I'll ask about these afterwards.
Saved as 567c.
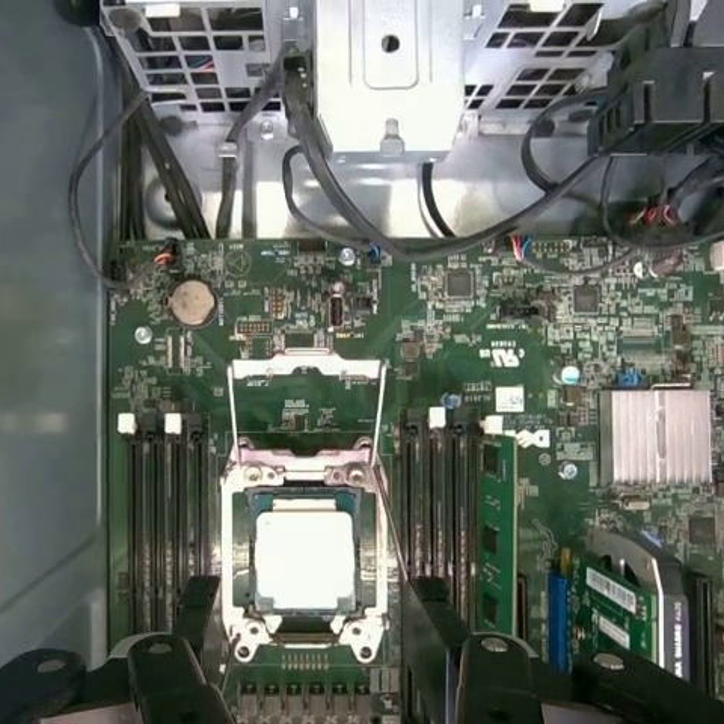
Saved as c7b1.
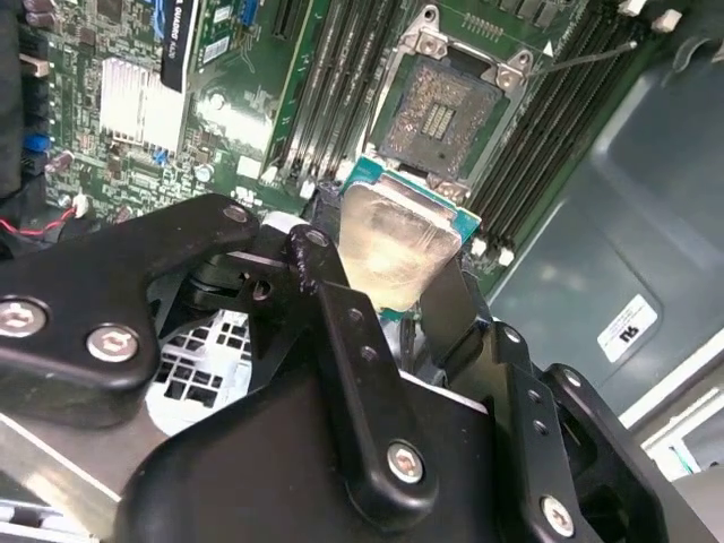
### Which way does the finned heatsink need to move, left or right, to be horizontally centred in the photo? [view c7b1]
right

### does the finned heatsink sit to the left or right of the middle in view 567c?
right

